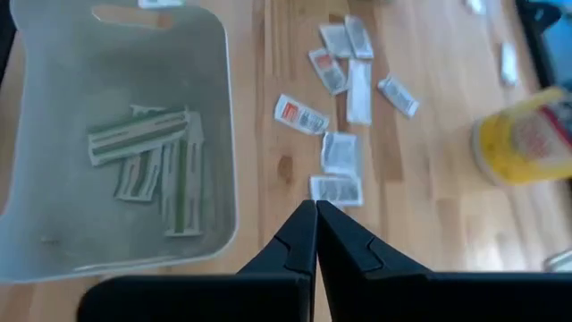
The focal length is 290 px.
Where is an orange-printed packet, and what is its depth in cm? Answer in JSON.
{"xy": [295, 114], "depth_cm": 32.7}
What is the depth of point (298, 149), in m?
0.32
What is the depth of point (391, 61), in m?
0.40
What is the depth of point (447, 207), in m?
0.37
